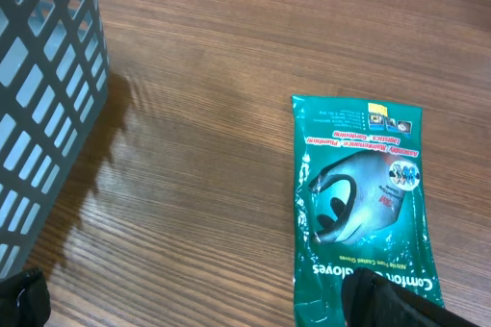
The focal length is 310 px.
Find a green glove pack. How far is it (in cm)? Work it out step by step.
Pixel: (358, 197)
Endpoints: (296, 221), (424, 217)
Size in the image = √((424 − 296)² + (221 − 217)²) = 128 px
Real size ≈ 12.4 cm
Depth = focal length × real size ÷ size in the image = 310 × 12.4 ÷ 128 = 30.0 cm
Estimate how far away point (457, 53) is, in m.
0.38
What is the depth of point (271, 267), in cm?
29.7
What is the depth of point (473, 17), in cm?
40.3
